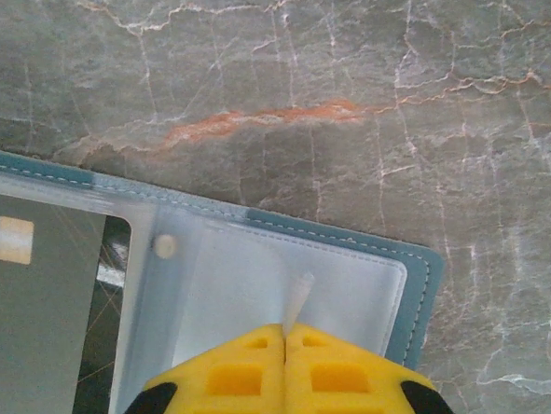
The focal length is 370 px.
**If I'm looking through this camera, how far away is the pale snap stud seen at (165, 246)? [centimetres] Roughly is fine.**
Approximately 10 cm.

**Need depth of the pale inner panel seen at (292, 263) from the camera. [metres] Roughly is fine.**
Looks like 0.11 m.

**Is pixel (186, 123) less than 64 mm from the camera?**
no

